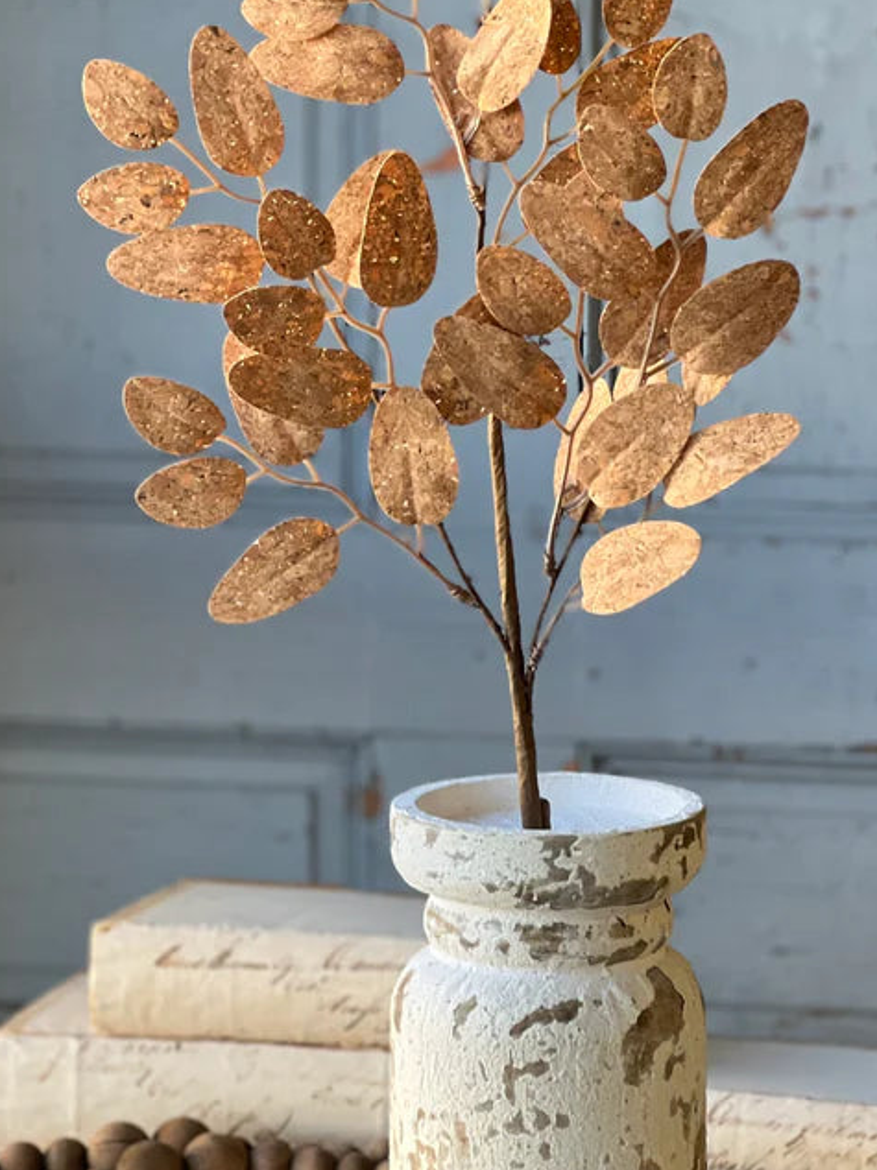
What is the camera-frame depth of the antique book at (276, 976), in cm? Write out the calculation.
Opposite edges: (90, 930), (418, 949)
Real size across the line of sight ≈ 14.7 cm
Apparent size = sqrt((418 - 90)^2 + (949 - 930)^2) = 329 px
Focal length ≈ 2360 px
Depth = focal length * real size / apparent size = 2360 * 14.7 / 329 = 105.4 cm
